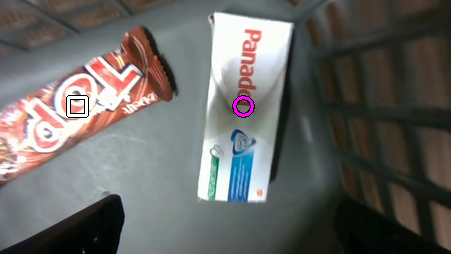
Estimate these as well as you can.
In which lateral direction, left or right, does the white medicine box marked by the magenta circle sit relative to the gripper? Right.
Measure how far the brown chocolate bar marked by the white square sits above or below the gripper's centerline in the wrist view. 1.9 cm up.
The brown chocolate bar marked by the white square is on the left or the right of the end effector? Left.
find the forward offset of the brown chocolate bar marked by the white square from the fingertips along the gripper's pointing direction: Around 6.7 cm.
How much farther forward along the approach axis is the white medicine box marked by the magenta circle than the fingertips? Around 6.6 cm.
